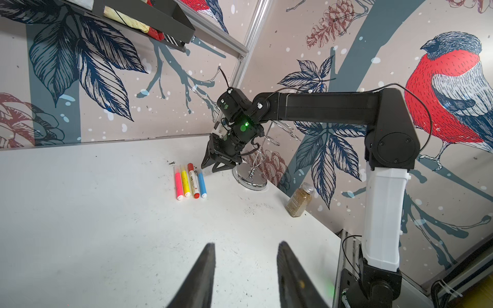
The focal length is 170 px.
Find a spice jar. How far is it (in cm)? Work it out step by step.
Location: (300, 199)
Edges: (290, 214), (310, 184)
Apparent size = sqrt((310 - 290)^2 + (214 - 184)^2) = 36 px
Physical size ≈ 12.3 cm
Depth = focal length * physical size / apparent size = 170 * 12.3 / 36 = 58.1 cm
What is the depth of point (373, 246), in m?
0.33
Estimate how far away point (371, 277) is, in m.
0.34
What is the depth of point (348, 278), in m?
0.47
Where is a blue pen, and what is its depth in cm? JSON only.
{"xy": [202, 183], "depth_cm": 53.9}
